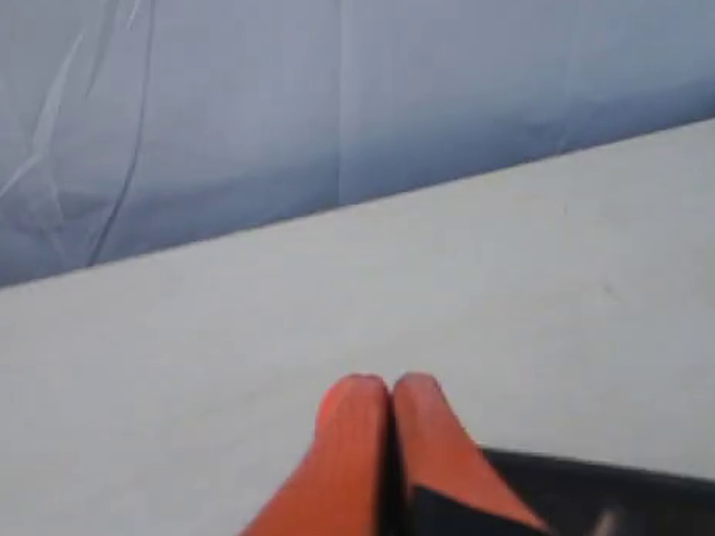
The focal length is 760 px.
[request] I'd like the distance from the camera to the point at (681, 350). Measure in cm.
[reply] 52.1
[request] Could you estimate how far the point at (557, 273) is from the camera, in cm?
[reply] 57.8
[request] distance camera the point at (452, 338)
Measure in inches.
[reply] 20.6
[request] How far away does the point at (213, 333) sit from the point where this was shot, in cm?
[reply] 51.8
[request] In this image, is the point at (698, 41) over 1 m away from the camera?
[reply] nope
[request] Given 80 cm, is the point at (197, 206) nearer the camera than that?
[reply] yep
